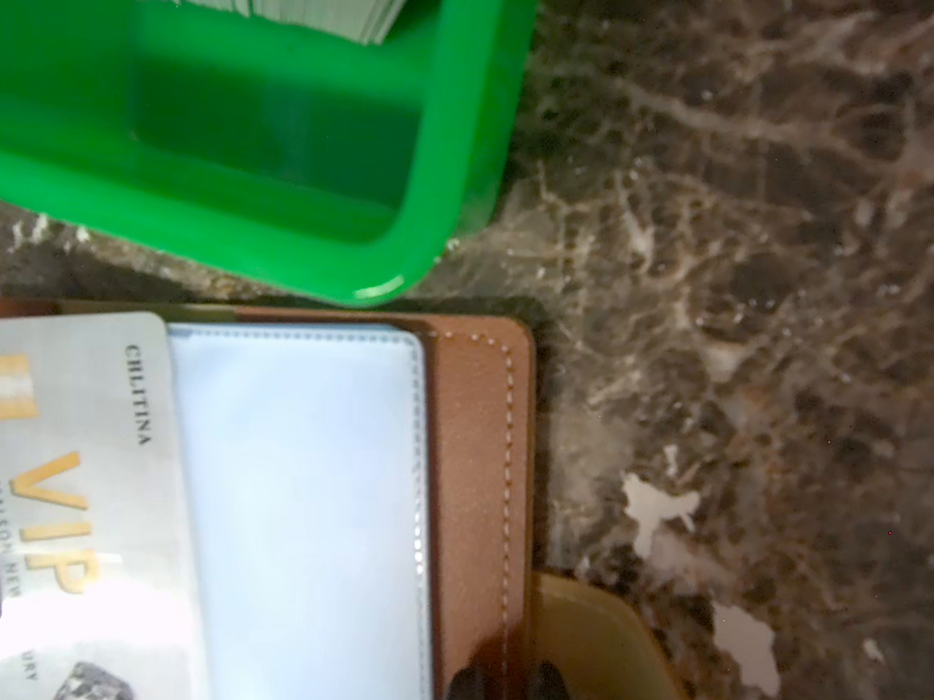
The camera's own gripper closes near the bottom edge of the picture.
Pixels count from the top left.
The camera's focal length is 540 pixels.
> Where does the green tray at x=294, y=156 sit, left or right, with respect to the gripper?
Left.
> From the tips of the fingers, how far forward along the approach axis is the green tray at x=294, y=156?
Approx. 4.3cm.
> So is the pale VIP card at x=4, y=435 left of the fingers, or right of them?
Left.
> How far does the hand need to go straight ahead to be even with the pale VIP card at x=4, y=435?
Approx. 2.8cm.
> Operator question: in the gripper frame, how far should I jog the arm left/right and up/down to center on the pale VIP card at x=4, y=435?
Left: 9.4cm / up: 3.3cm.
